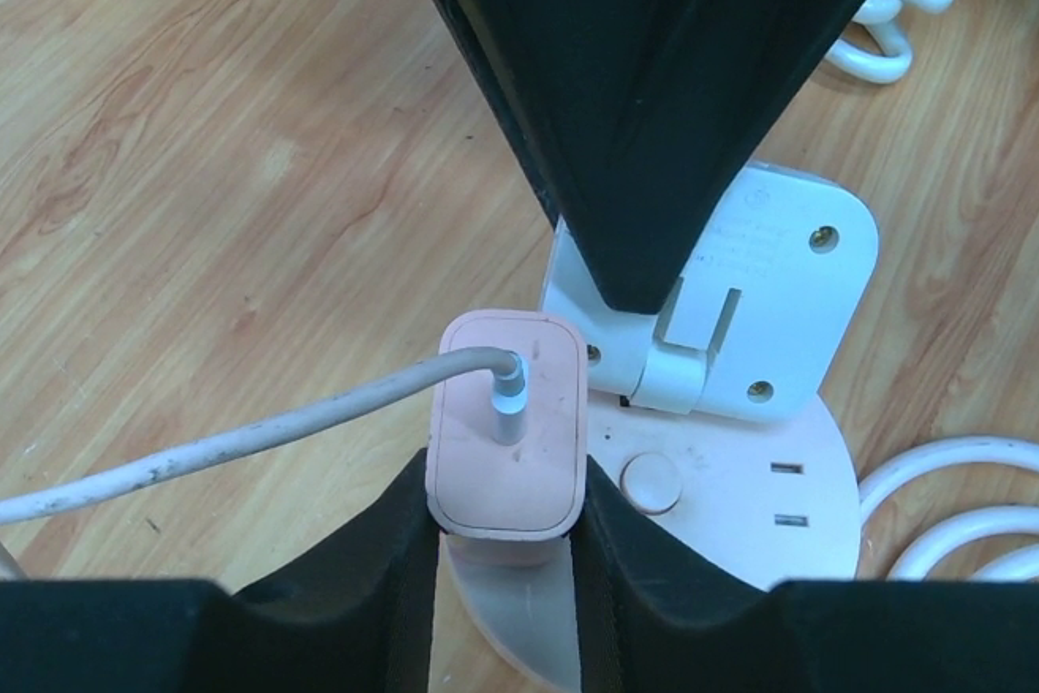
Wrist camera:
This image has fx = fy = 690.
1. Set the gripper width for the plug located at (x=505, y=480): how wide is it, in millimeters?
26 millimeters
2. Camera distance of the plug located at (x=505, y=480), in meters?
0.115 meters
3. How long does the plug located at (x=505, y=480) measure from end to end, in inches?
1.6 inches
